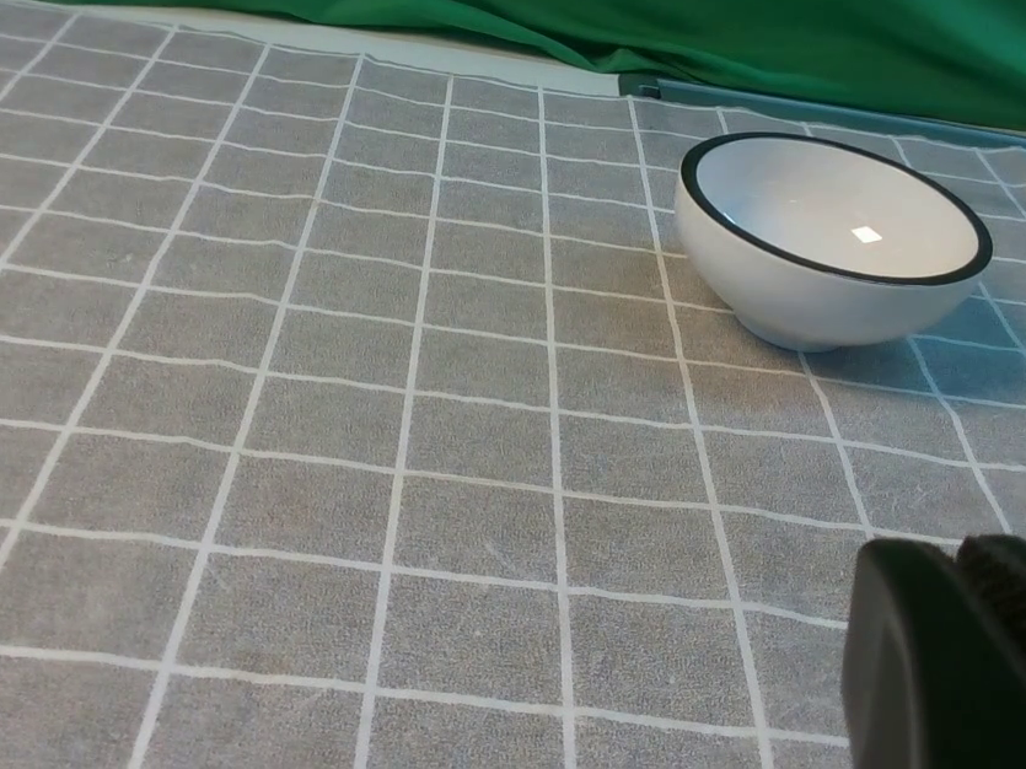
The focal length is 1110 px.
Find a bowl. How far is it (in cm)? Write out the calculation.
Pixel: (833, 279)
Opposite edges: (677, 221), (977, 275)
Span in the image = √((977 - 677)² + (275 - 221)²) = 305 px
Real span ≈ 10.4 cm
Distance = focal length · real span / span in the image = 1110 · 10.4 / 305 = 37.8 cm
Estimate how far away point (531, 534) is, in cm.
31.7
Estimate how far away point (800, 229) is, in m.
0.446
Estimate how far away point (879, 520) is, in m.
0.349
